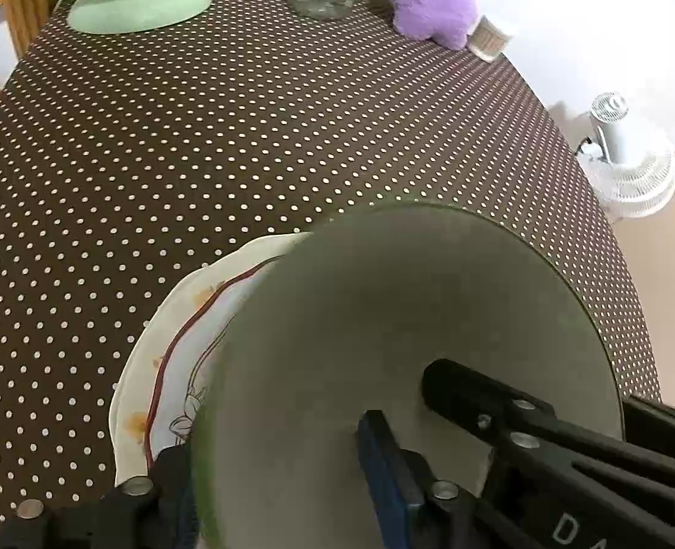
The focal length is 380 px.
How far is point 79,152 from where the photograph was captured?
0.689 ft

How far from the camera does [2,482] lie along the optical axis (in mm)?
113

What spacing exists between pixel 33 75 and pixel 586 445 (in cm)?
43.7

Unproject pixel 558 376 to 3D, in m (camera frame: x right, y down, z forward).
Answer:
(0.076, 0.032, 0.109)

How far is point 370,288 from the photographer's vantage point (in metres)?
0.112

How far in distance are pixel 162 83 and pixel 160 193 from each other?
123 mm

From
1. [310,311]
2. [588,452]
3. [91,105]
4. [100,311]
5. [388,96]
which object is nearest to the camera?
[588,452]

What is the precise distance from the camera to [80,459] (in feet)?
0.450

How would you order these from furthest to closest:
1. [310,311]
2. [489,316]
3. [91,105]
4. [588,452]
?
[91,105] > [489,316] > [310,311] > [588,452]

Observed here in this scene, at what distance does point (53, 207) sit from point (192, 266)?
10.7 centimetres

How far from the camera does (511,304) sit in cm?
11.6

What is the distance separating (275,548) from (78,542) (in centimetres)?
4.9

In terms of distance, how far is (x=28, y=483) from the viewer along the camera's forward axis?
0.120 metres

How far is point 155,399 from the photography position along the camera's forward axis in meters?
0.122

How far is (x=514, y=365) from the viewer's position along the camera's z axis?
0.391 feet

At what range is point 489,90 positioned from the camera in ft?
1.440

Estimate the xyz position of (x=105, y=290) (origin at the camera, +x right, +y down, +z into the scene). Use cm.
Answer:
(-12.7, 0.6, 18.0)

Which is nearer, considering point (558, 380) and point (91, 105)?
point (558, 380)

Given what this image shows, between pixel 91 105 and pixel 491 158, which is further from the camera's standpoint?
pixel 491 158

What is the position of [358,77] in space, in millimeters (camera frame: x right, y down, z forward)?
(26, -198, 341)

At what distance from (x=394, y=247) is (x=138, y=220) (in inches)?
6.64

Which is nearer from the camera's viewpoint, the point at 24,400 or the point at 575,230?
the point at 24,400

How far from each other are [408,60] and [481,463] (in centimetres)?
43.0
